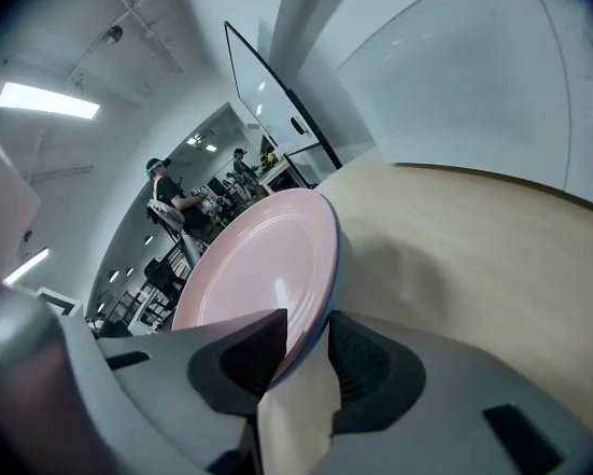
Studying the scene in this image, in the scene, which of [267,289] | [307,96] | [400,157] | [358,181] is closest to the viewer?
[267,289]

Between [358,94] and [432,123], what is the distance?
0.160 m

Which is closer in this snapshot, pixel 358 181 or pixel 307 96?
pixel 358 181

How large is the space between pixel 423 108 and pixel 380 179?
0.624 feet

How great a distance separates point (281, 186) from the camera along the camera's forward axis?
325.5 cm

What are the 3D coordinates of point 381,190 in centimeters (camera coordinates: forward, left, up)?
(31.1, -18.1, 10.2)

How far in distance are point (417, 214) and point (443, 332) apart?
0.170m

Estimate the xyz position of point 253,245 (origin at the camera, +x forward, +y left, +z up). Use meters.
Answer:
(0.208, 0.056, -0.010)

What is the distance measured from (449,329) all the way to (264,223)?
234 mm

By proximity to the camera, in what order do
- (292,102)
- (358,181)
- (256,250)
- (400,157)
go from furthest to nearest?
(292,102)
(358,181)
(400,157)
(256,250)

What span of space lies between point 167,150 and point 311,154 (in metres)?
2.360

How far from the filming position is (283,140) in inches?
54.30

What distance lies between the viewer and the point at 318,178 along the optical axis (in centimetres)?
258.7

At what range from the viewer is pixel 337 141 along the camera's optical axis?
1223 millimetres

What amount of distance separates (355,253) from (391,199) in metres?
0.130

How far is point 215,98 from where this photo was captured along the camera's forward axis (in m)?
2.011

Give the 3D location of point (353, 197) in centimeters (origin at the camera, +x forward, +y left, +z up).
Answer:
(36.6, -13.5, 9.5)

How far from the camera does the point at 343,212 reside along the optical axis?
0.350m

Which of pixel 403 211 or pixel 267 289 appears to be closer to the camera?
pixel 267 289

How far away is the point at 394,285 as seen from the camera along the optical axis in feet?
0.551

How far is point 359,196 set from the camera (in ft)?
1.144

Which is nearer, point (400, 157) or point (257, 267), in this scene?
point (257, 267)

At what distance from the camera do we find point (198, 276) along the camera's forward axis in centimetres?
21.6
